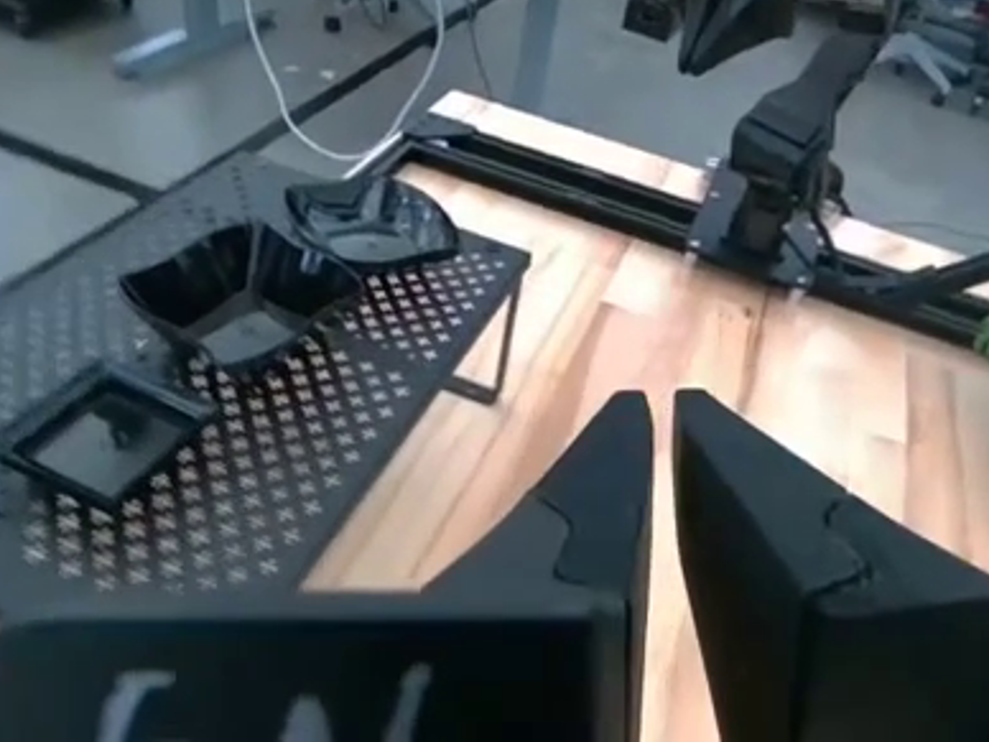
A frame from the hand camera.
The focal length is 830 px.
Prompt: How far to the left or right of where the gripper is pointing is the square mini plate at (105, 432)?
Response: Left by 8.5 inches.

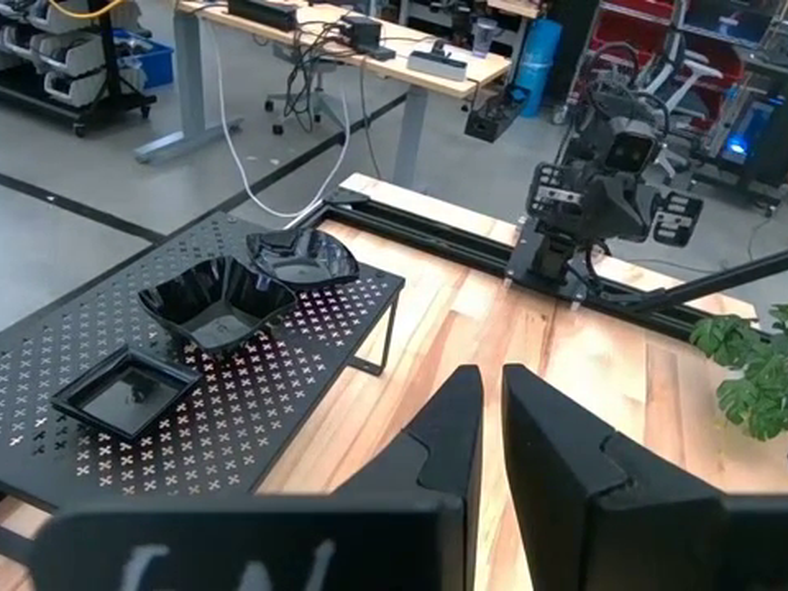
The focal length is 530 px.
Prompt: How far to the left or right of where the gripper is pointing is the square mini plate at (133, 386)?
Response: Left by 8.7 inches.

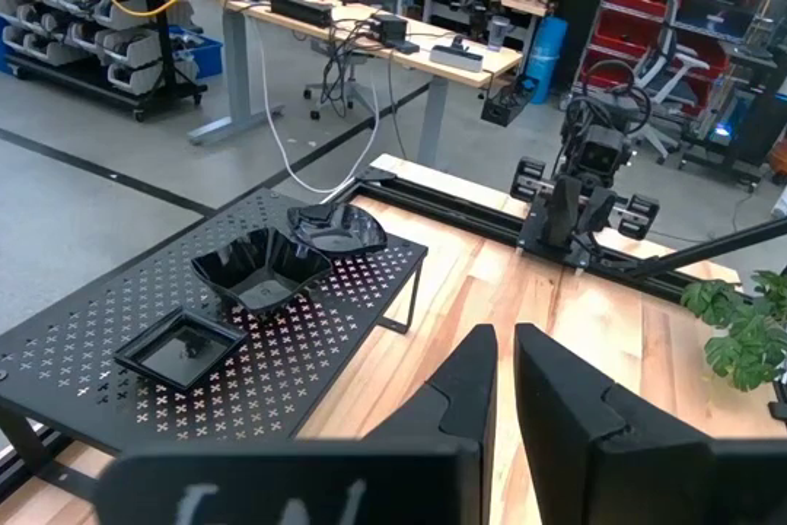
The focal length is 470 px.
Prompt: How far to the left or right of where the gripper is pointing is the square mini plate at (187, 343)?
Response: Left by 8.7 inches.

